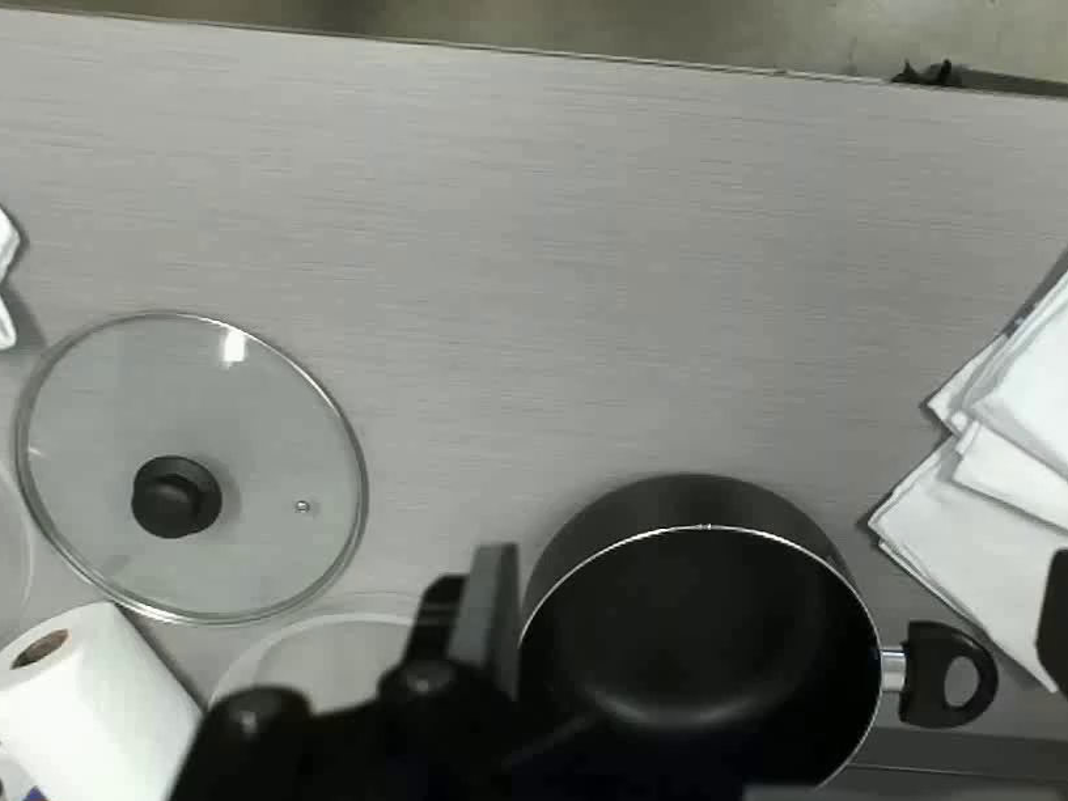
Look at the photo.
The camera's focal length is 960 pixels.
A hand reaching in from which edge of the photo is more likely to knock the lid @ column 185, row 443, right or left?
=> left
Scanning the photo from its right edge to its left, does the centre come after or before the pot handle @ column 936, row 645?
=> after
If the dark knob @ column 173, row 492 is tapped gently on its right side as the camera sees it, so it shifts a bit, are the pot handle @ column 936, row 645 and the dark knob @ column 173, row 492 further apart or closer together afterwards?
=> further apart
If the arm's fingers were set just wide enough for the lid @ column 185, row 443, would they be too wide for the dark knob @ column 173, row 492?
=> yes
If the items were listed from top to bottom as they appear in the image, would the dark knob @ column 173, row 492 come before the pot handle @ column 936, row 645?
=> yes
